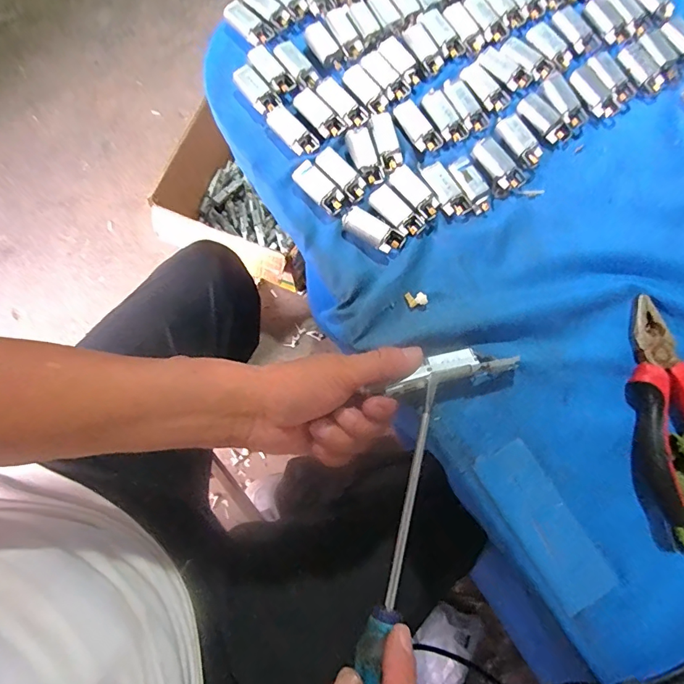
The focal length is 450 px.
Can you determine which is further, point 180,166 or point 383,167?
point 180,166

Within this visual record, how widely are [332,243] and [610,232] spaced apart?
21.9 cm

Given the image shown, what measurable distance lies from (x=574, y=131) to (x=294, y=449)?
1.119 ft

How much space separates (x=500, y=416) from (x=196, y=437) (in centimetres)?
21.4

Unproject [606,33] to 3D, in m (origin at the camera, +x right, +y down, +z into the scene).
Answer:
(0.226, -0.264, 0.382)

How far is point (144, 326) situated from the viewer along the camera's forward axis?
0.49 m

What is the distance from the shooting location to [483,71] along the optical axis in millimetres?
370

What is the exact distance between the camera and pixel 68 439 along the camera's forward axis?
28.1 centimetres

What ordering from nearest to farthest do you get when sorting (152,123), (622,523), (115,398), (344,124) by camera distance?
(115,398) → (622,523) → (344,124) → (152,123)

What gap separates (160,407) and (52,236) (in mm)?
987

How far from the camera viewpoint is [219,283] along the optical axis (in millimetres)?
505

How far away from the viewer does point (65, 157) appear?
3.561 ft

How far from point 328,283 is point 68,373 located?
0.19m

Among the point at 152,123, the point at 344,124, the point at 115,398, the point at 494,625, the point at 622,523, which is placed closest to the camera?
the point at 115,398

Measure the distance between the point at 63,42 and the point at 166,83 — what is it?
29.8 cm

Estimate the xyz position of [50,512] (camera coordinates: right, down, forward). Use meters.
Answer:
(-0.246, 0.144, 0.378)

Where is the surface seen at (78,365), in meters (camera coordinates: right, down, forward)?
(-0.164, 0.014, 0.279)

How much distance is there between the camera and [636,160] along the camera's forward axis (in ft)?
1.21

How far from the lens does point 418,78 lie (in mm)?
377

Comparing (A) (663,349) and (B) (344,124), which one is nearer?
(A) (663,349)

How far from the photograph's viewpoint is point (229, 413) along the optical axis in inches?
11.23

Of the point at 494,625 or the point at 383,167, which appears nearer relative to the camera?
the point at 383,167

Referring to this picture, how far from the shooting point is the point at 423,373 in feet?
1.02
